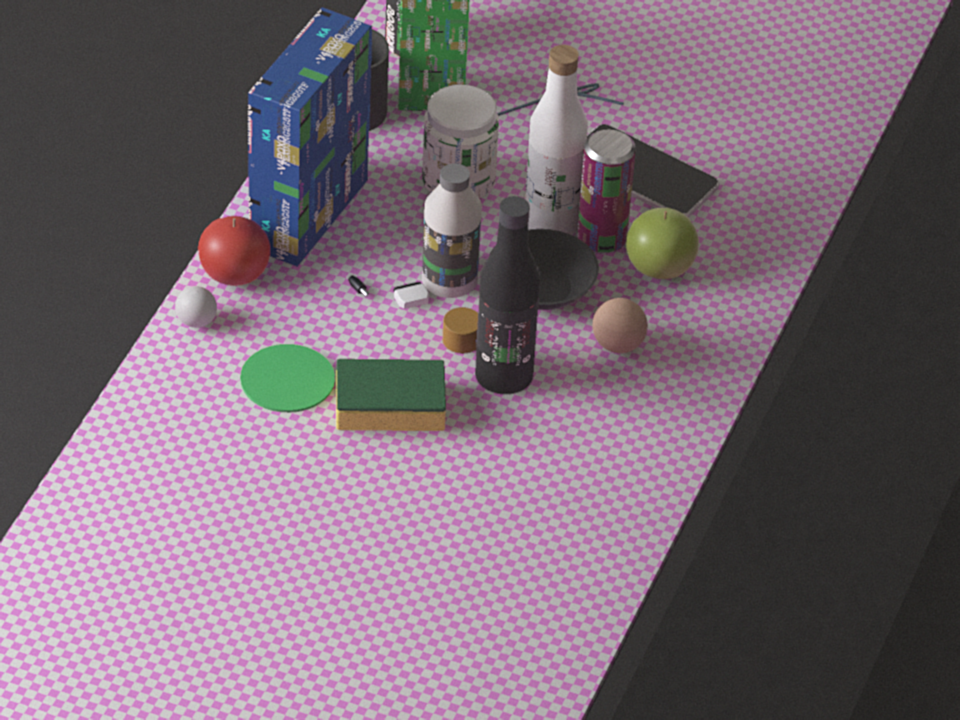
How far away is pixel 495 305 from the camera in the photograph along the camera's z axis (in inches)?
163.88

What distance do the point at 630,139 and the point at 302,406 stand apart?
45.0 centimetres

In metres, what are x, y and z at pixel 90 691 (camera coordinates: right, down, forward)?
(-0.368, 0.313, 3.936)

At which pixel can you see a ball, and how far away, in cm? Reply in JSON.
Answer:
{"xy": [620, 325], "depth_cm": 425.5}

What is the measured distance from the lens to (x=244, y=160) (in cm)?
571.1

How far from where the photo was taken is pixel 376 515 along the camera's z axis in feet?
13.503

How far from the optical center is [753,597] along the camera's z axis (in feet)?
13.517

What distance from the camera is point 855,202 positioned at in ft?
13.463

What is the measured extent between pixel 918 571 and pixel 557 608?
1.265 m

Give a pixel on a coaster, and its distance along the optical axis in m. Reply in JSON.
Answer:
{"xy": [287, 378], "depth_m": 4.243}

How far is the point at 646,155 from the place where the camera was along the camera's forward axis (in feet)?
14.782

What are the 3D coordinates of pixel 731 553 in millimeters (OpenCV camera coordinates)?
(237, 182, 3930)

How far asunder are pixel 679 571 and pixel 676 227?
682 millimetres

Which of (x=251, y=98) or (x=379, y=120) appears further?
(x=379, y=120)

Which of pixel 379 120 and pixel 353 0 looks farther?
pixel 353 0

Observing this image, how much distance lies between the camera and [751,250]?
4.416 meters

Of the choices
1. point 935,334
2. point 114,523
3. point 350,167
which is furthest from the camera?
point 935,334

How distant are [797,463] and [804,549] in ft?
0.722

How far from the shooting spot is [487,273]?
415.3 centimetres
